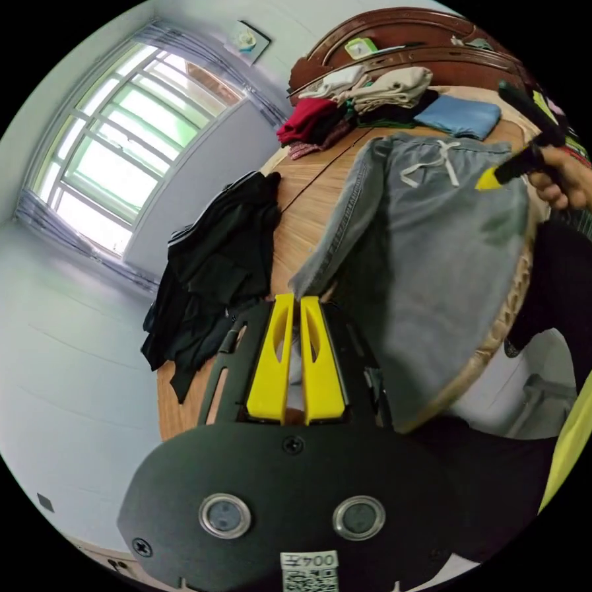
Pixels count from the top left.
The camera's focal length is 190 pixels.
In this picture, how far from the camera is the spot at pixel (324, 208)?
about 72.6 cm
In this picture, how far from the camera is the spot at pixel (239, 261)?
about 81.4 cm
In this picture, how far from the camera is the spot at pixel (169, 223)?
about 232.5 cm
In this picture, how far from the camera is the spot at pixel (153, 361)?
about 110.6 cm
